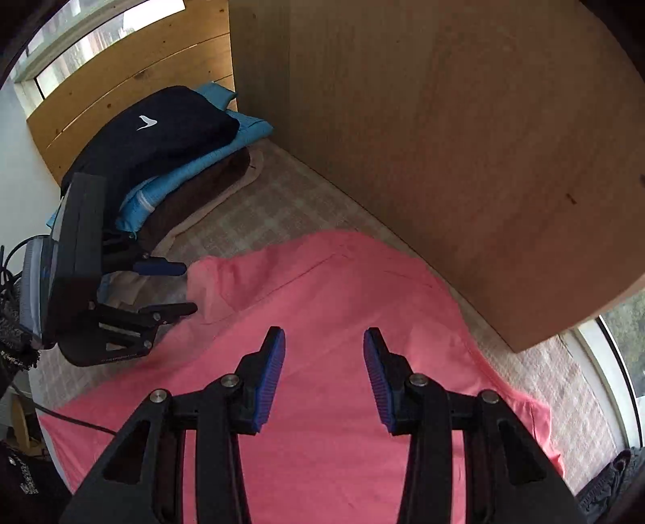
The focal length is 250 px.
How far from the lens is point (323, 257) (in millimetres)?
214

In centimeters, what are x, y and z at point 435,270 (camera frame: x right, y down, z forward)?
(10.4, 0.0, 21.3)

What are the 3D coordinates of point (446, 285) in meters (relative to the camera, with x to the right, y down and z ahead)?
(0.113, 0.014, 0.206)

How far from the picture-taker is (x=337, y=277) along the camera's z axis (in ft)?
0.680

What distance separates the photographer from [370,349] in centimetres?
10.4

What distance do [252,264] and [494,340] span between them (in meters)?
0.237

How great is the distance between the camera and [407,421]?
0.063 meters

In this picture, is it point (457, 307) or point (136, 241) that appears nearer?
point (136, 241)

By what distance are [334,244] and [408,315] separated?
89mm

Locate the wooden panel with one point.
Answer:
(464, 141)

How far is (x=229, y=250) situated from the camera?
23.1 centimetres

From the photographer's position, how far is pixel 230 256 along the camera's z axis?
22.7 centimetres

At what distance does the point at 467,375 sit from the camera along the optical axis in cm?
16.7

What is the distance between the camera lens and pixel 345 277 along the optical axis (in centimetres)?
20.7

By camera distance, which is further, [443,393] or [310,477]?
[310,477]

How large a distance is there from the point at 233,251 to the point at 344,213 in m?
0.116

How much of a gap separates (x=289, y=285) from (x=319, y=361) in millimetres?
66

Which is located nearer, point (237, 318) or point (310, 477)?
point (310, 477)
